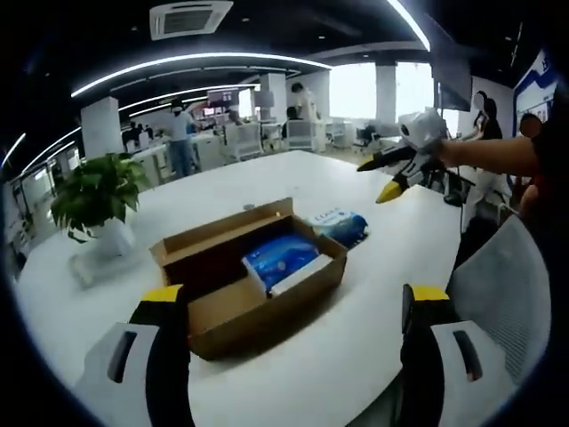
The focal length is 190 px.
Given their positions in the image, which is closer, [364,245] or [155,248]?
[155,248]

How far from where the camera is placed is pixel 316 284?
0.913 ft

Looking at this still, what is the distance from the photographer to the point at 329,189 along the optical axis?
0.73 meters

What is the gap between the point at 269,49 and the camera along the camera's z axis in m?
3.64

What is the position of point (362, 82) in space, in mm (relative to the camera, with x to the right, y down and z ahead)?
(1996, -3539, 4280)

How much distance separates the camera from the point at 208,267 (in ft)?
1.04

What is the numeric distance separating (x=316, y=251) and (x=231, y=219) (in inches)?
9.93

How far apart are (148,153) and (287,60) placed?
4.36 metres

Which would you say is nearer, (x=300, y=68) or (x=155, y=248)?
(x=155, y=248)

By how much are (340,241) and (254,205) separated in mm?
336

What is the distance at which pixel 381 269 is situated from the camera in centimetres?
36.2

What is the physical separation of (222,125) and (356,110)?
3826 mm

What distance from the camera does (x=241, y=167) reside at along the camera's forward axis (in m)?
1.03

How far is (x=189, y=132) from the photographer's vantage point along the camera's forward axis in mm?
2374

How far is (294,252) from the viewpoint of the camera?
0.35m

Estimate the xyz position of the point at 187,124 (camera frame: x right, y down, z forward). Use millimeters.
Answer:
(-1529, -1176, 2245)

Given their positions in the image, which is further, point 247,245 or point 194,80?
point 194,80
